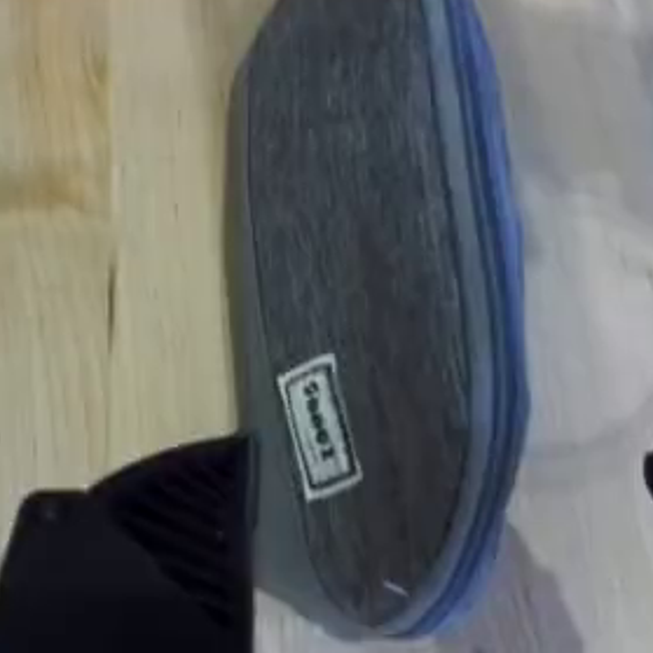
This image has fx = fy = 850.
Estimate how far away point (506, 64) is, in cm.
36.1
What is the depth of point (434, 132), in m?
0.215
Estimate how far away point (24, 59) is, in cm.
30.7
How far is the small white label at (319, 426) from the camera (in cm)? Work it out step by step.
True size: about 3.9 cm
Opposite edges: (304, 363), (335, 493)
Size in pixels = sqrt((335 - 304)^2 + (493 - 363)^2) = 134 px
Depth = focal length * true size / size in pixels = 850 * 3.9 / 134 = 24.7 cm
